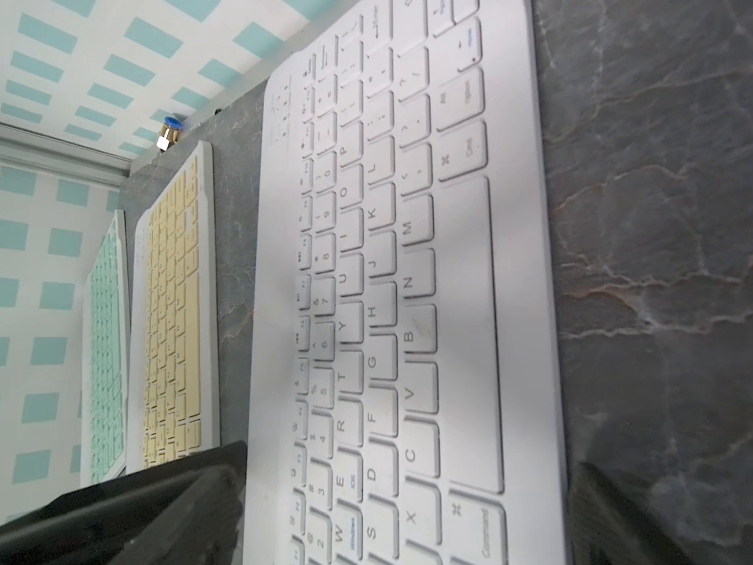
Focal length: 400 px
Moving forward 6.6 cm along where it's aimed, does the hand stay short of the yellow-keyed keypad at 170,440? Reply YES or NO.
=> YES
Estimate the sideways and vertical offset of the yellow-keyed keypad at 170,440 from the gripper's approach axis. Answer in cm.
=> Left: 15.6 cm, down: 12.6 cm
